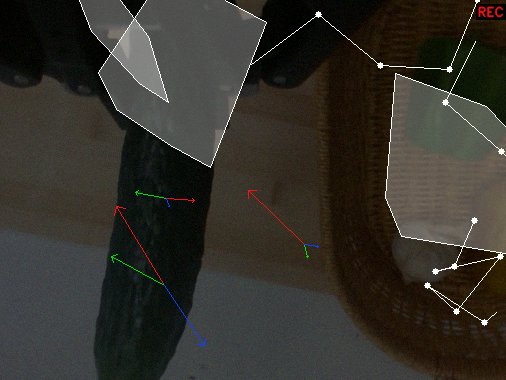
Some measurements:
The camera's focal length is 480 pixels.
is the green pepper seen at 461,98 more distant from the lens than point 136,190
Yes
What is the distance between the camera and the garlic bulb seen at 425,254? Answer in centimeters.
36.3
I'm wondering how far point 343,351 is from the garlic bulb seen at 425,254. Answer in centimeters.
14.0
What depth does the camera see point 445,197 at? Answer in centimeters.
39.6
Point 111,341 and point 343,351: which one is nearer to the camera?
point 111,341
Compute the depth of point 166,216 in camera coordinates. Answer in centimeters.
15.2
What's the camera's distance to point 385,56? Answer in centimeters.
36.6
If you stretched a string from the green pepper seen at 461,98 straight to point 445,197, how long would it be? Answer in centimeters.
10.1
